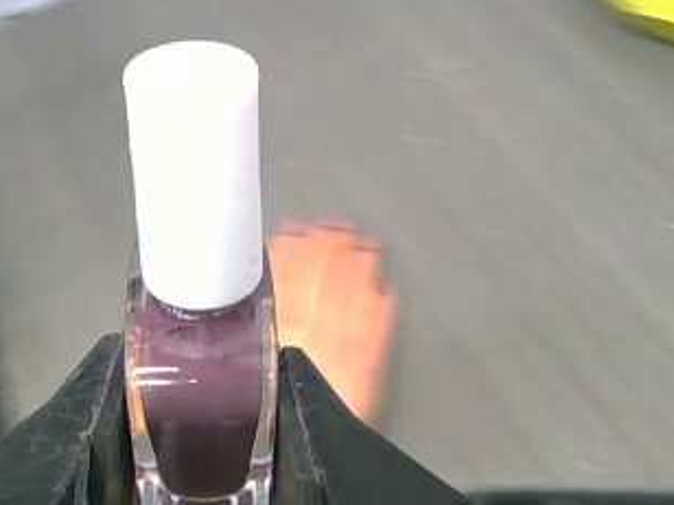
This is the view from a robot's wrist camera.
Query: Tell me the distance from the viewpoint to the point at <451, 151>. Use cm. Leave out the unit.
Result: 52.5
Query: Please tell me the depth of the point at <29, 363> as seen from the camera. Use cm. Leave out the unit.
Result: 47.4
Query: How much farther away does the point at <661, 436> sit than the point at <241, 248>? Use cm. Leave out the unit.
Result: 30.8
